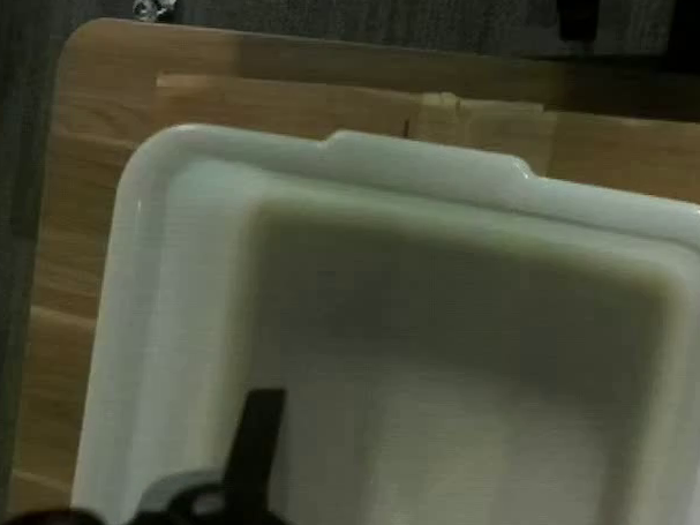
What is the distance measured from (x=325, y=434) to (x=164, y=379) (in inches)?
3.52

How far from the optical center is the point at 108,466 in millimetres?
392

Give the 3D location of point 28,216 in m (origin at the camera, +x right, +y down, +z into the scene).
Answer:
(-0.665, -0.094, 1.763)

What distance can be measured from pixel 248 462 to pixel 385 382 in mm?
310

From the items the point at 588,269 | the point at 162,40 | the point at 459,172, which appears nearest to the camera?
the point at 459,172

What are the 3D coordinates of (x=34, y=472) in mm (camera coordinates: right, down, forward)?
(-310, 206, 823)

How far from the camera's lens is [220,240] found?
43.5 cm

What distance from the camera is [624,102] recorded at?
0.661 meters

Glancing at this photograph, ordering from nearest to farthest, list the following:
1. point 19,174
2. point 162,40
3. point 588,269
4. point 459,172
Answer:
point 459,172 → point 588,269 → point 162,40 → point 19,174

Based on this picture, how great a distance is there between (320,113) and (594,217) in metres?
0.177

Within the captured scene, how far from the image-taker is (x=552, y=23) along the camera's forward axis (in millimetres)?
1398

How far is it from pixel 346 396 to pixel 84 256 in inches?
17.41

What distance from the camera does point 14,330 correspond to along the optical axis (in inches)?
70.25

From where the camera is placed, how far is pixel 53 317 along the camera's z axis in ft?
2.659

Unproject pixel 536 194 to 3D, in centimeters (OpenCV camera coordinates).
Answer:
(7.3, -2.6, 33.0)

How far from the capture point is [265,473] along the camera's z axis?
0.126m

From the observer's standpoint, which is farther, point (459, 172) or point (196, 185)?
point (196, 185)

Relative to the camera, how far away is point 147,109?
2.571 ft

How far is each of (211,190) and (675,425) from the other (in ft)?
0.791

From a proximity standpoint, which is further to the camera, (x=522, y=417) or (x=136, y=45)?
(x=136, y=45)

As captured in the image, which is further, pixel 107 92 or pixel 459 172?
pixel 107 92

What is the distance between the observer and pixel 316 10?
5.048 ft

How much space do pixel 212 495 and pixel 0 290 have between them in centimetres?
182.8
